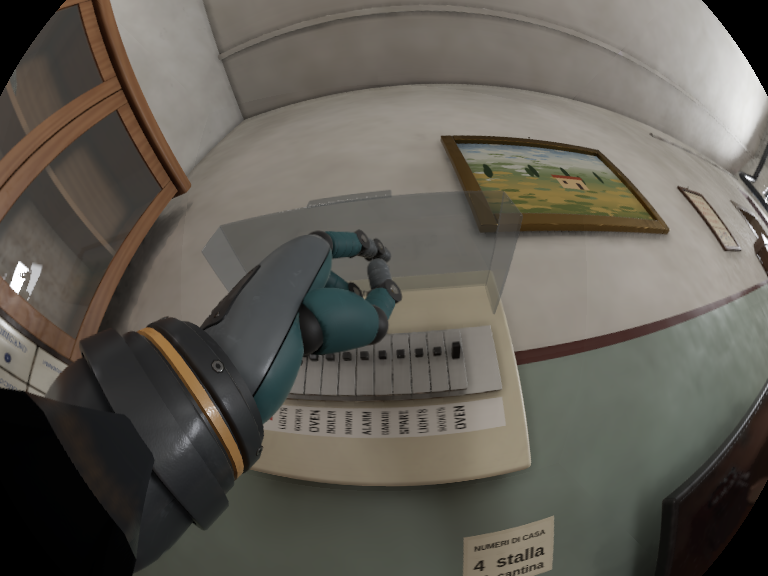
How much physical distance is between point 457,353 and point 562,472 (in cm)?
23.4

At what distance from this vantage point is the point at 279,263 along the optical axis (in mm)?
103

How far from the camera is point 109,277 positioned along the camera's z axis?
38.1 centimetres

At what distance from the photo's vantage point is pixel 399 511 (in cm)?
22.4

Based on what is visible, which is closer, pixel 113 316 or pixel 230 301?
pixel 230 301

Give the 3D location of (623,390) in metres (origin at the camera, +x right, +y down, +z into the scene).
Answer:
(0.362, 0.155, 0.249)

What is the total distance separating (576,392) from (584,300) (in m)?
0.16

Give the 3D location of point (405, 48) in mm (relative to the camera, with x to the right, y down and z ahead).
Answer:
(125, -1392, 1043)

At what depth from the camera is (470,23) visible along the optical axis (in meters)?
0.86

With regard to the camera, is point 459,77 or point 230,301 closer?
point 230,301

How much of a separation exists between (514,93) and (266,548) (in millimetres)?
1984

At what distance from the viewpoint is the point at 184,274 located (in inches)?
19.66

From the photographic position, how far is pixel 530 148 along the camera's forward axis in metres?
0.63

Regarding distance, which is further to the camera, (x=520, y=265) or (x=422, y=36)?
(x=422, y=36)

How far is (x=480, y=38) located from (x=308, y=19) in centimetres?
100.1

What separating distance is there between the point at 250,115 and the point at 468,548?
2133 millimetres

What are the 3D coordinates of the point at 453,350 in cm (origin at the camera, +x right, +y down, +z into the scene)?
(6.6, 5.9, 23.5)

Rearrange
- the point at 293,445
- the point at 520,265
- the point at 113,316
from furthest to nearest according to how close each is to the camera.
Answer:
the point at 113,316 → the point at 520,265 → the point at 293,445

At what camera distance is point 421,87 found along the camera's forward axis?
46.29 inches

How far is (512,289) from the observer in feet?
1.24

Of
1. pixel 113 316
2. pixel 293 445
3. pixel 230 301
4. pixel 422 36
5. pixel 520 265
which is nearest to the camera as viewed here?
pixel 230 301

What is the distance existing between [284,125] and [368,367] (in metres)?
1.25

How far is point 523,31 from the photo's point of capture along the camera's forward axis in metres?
0.83
